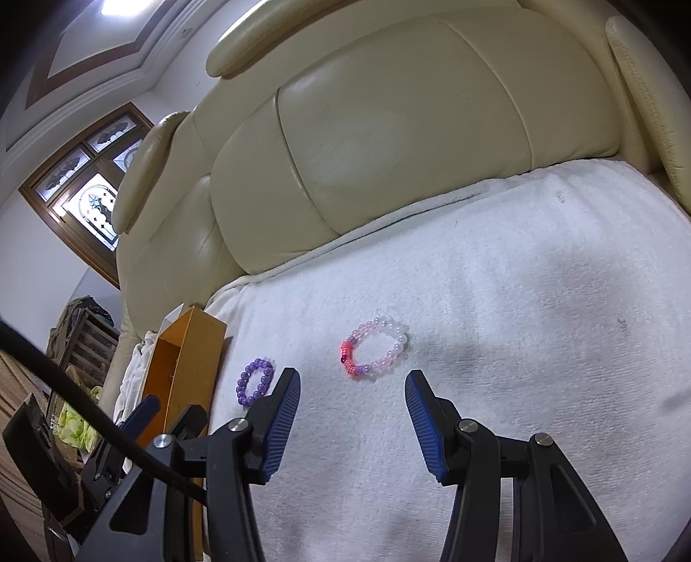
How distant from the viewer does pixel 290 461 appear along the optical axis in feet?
0.626

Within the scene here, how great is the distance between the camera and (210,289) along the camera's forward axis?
518 mm

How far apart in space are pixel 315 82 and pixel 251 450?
1.293ft

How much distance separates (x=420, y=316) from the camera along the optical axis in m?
0.207

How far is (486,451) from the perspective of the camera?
0.062m

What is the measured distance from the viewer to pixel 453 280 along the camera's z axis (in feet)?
0.680

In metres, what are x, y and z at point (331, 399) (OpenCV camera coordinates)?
(-0.014, 0.077, 0.206)

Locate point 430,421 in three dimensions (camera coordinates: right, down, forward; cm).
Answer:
(2.8, 4.0, 8.1)

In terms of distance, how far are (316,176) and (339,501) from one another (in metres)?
0.336

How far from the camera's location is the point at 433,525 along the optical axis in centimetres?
11.1

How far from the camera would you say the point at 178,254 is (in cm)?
51.8

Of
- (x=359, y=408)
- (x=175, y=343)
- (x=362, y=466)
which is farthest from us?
(x=175, y=343)

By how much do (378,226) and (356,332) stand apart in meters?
0.148

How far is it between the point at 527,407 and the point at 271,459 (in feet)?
0.464

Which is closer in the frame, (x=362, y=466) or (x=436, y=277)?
(x=362, y=466)

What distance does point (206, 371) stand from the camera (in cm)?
31.6

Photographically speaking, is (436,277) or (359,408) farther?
(436,277)

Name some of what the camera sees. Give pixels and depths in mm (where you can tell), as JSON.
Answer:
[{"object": "purple bracelet", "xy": [255, 381]}, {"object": "orange box", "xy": [186, 368], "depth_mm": 292}]
